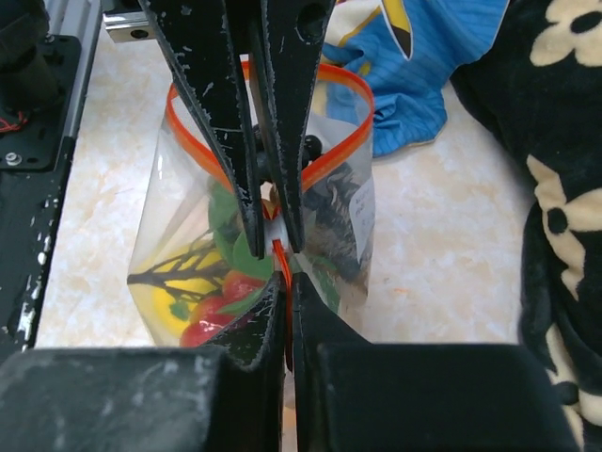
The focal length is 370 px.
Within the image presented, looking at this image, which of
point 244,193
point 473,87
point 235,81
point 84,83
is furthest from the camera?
point 473,87

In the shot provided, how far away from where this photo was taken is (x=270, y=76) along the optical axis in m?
0.094

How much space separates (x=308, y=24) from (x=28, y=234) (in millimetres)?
394

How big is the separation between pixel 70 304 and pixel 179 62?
33.9cm

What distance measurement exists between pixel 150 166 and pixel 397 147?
0.946 ft

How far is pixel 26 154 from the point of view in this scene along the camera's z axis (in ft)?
1.282

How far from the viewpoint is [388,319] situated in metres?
0.376

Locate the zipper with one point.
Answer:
(345, 83)

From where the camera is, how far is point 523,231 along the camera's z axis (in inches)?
17.26

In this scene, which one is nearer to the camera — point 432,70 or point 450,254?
point 450,254

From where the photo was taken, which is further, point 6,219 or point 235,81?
point 6,219

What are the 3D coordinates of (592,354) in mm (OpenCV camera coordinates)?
(273, 117, 341)

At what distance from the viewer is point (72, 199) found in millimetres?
387

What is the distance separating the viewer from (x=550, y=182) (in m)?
0.378

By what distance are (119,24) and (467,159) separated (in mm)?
443

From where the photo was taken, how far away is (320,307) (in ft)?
0.339

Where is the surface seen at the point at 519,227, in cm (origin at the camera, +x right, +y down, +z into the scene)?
(26.3, -0.2, 44.0)

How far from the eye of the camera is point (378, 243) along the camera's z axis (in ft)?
1.340
